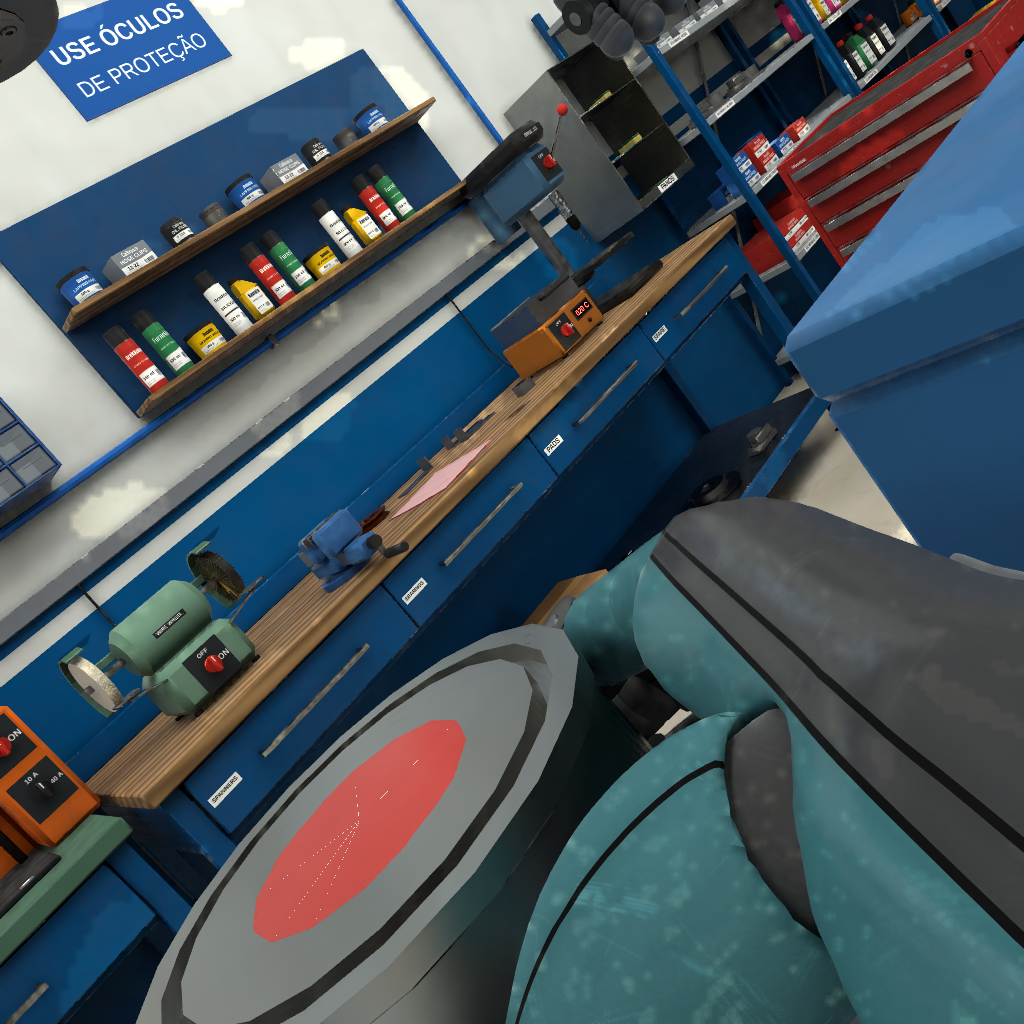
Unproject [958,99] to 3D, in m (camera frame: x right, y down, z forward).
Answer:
(1.205, -1.113, 2.582)

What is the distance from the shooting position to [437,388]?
3.378 m

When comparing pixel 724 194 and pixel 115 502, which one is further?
pixel 724 194

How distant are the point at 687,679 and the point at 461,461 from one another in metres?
2.625

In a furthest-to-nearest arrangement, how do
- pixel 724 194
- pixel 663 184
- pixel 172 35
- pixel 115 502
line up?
pixel 724 194 → pixel 663 184 → pixel 172 35 → pixel 115 502

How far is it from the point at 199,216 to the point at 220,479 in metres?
0.809

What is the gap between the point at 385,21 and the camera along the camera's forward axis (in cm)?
363.7

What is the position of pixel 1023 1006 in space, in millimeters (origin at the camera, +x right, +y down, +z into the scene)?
(30, 29, 55)

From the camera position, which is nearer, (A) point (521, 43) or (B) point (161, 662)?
(B) point (161, 662)

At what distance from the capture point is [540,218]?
12.566 feet

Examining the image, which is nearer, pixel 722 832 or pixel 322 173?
pixel 722 832

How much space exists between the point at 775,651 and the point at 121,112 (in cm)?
334.8

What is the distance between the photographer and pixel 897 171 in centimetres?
279.0

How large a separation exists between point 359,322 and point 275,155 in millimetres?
614

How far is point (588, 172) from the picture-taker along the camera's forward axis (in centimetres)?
381.2

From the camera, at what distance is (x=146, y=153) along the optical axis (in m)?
2.964

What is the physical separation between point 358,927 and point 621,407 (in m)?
2.836

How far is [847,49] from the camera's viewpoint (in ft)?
15.823

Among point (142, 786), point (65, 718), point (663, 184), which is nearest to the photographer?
point (142, 786)

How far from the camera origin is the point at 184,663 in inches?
85.33

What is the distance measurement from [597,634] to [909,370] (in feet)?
0.357

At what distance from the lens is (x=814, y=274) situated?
191.54 inches

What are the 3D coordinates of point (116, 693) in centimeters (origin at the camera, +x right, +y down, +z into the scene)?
(-87.1, 40.0, 210.7)
